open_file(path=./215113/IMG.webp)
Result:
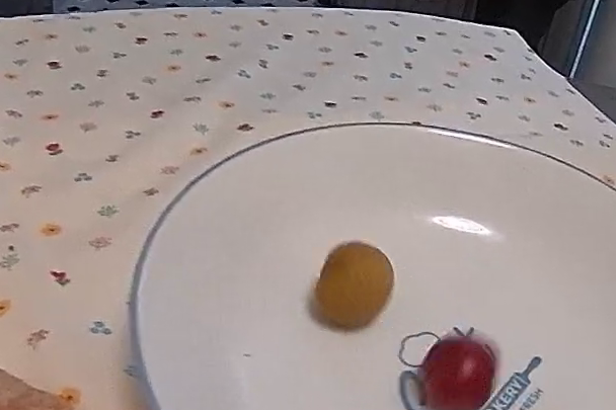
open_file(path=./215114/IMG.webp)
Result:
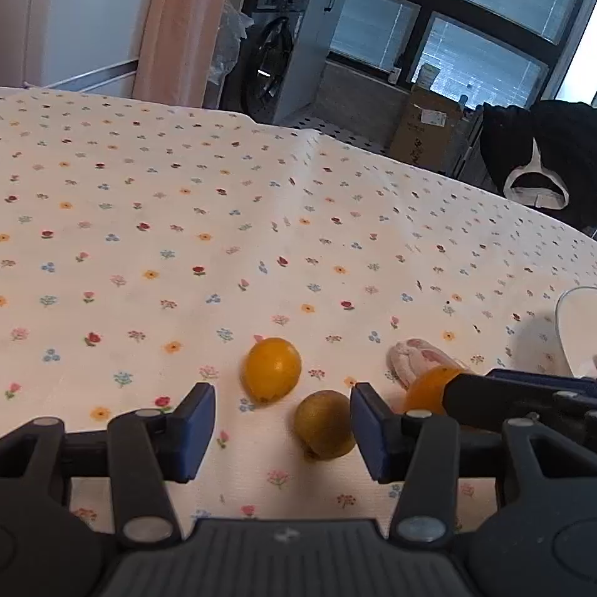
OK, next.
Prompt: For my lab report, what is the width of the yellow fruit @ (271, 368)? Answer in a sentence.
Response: The width of the yellow fruit @ (271, 368) is 28mm.

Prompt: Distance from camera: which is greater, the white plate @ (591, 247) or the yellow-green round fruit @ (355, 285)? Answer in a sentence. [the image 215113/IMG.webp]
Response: For the white plate @ (591, 247) versus the yellow-green round fruit @ (355, 285), the deeper object is the white plate.

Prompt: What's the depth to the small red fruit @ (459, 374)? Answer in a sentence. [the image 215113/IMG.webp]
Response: The estimated depth of the small red fruit @ (459, 374) from the camera is 225mm.

